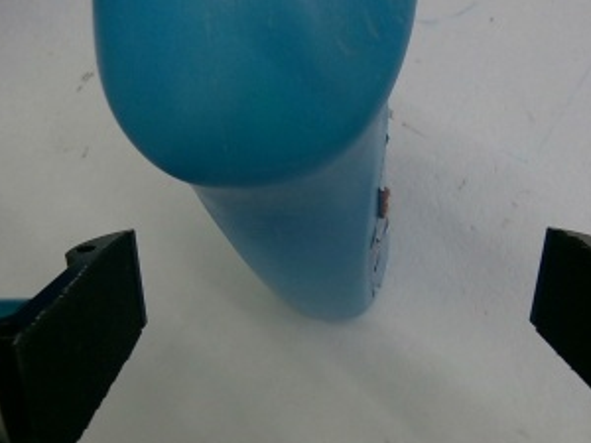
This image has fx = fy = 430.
Input: Give me the depth of the point at [32, 205]. Measure in metres.
Output: The depth is 0.254 m.
Input: Give me the depth of the bottle located at [268, 123]. Measure in metres.
Output: The depth is 0.060 m.
Input: Give me the depth of the point at [367, 302]. Measure in metres.
Output: The depth is 0.181 m.
Input: Give me the depth of the point at [477, 111]. Measure in metres.
Output: The depth is 0.230 m.
Input: Give me the depth of the point at [316, 436]. Measure in metres.
Output: The depth is 0.189 m.
Input: Give me the depth of the point at [62, 12]. Measure in metres.
Output: The depth is 0.307 m.
Input: Estimate depth: the point at [18, 99]. Measure in metres.
Output: Its depth is about 0.286 m.
